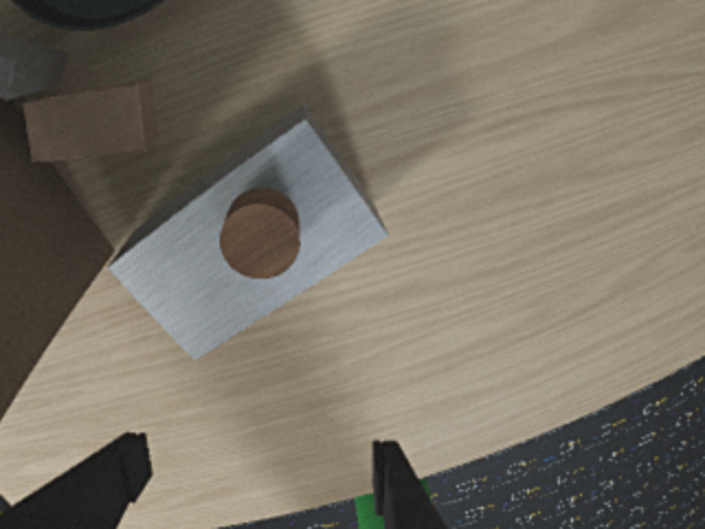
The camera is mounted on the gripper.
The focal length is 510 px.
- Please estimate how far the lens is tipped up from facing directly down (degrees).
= 26
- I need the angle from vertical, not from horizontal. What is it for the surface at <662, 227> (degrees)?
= 90
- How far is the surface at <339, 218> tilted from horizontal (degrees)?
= 0
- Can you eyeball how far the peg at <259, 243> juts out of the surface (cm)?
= 2
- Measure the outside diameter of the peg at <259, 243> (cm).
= 3
